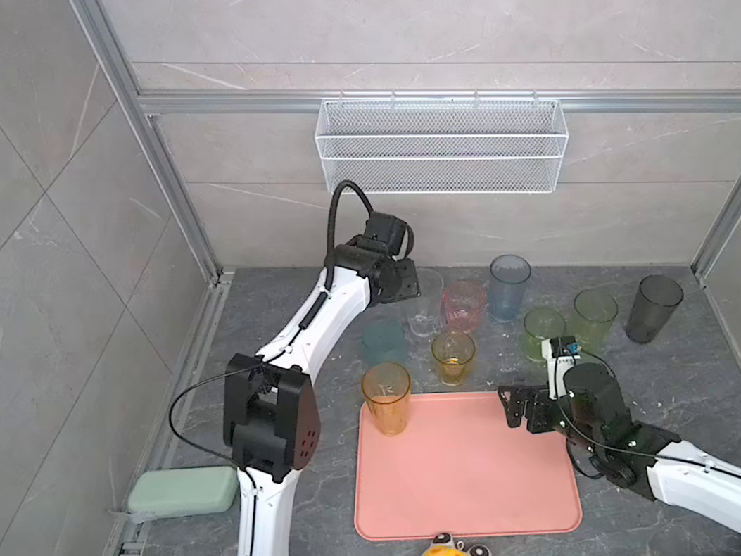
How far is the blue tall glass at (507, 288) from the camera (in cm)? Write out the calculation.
Endpoints: (500, 322), (514, 254)
True size ≈ 15.3 cm
Size in the image = √((514 − 500)² + (322 − 254)²) = 69 px
Focal length ≈ 510 px
Distance = focal length × true size ÷ size in the image = 510 × 15.3 ÷ 69 = 113.1 cm
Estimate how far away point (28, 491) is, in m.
0.719
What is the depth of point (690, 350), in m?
1.092
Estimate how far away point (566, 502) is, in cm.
87.6
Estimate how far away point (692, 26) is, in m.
0.855
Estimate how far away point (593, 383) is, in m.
0.651
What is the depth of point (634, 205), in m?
1.140
